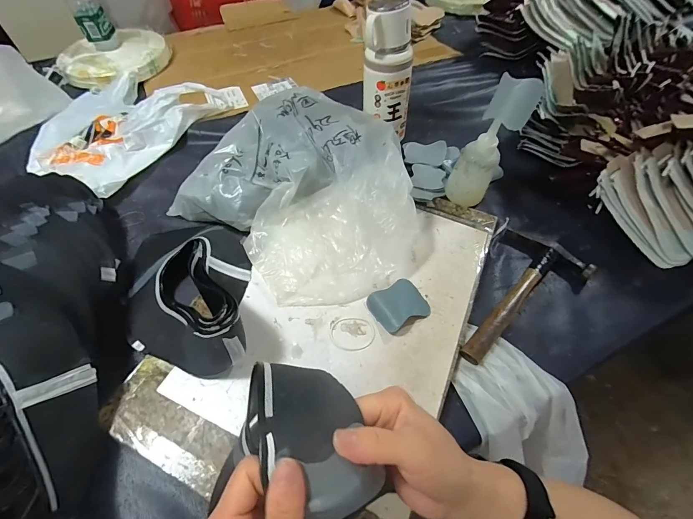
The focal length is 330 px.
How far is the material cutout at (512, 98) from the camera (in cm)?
43.4
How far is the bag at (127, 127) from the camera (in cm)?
62.9
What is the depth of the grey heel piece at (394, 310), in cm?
43.9
